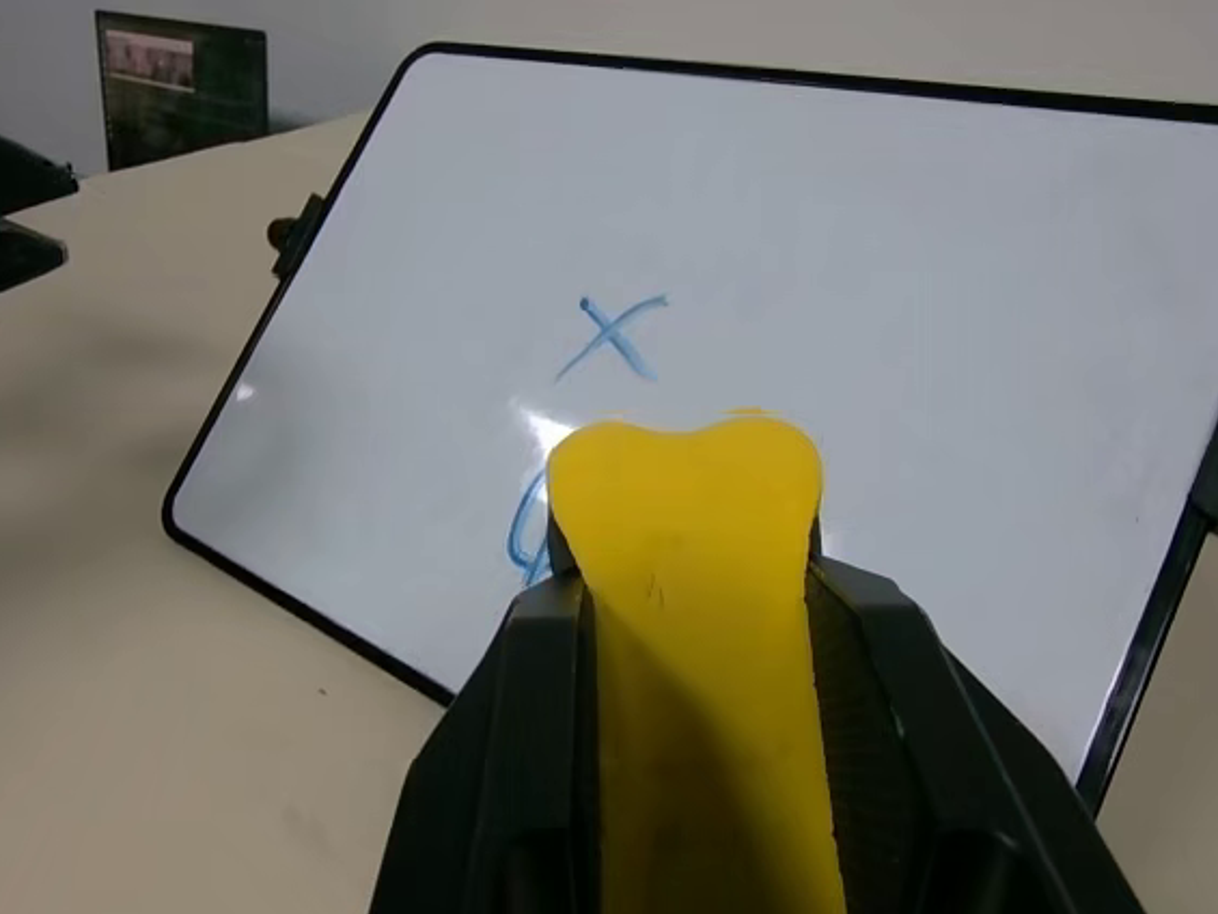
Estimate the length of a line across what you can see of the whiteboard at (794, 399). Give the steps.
Real size: about 27.1 cm
Opposite edges: (260, 327), (1202, 455)
Apparent size = sqrt((1202 - 260)^2 + (455 - 327)^2) = 951 px
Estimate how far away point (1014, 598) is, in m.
0.18
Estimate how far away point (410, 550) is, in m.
0.24
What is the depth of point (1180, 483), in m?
0.17
